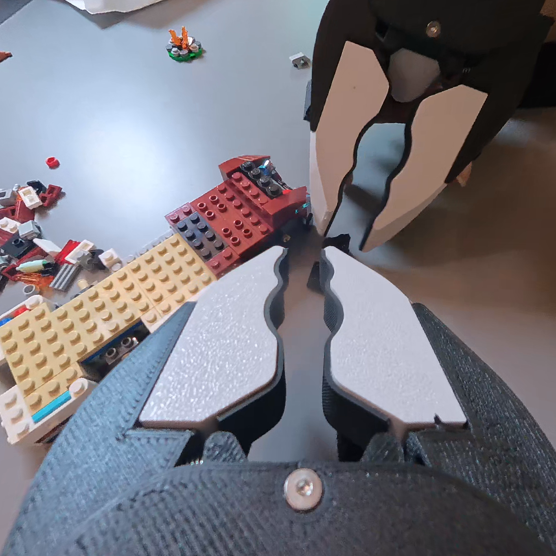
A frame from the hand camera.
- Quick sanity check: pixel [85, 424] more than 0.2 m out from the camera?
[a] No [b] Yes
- a
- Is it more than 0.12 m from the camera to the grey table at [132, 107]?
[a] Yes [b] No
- a
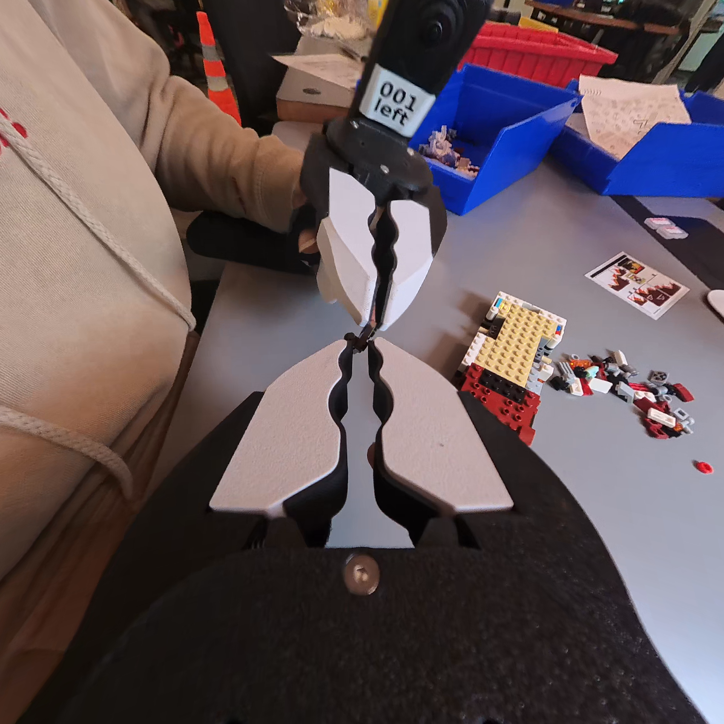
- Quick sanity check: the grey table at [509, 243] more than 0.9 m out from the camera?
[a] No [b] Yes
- a
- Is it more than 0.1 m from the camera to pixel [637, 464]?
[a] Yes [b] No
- a
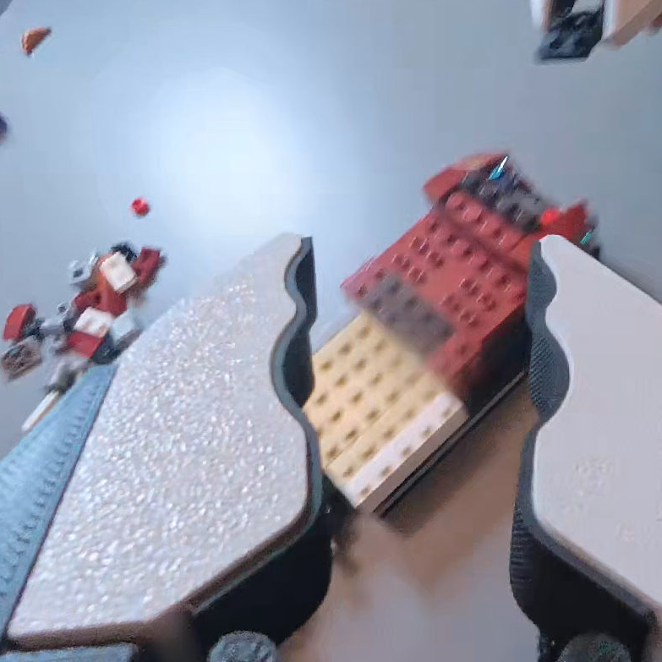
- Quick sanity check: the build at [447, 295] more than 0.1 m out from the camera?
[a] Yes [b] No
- a
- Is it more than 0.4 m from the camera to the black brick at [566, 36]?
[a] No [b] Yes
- a
